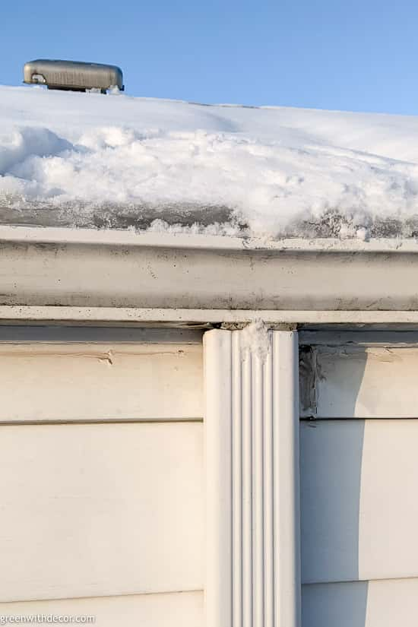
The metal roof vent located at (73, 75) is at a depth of 353.2 centimetres.
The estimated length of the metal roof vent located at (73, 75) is 41.0 centimetres.
